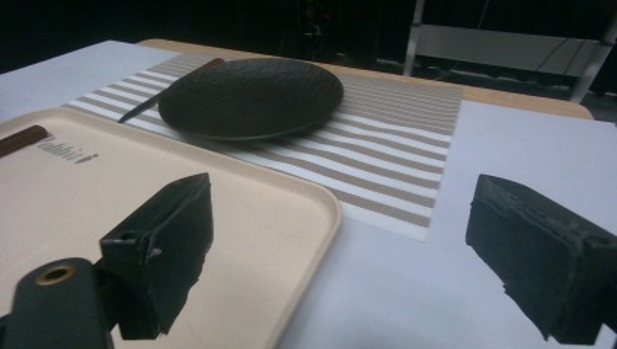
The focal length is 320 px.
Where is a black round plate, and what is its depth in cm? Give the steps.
Pixel: (248, 99)
Endpoints: (159, 108), (343, 91)
Size in the image = √((343 - 159)² + (108 - 91)²) = 185 px
True size ≈ 20.3 cm
Depth = focal length × true size / size in the image = 320 × 20.3 / 185 = 35.1 cm
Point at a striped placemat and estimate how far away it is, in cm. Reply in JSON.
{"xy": [373, 156], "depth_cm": 30.1}
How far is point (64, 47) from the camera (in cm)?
69.1
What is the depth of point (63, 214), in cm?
24.5
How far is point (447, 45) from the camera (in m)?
1.548
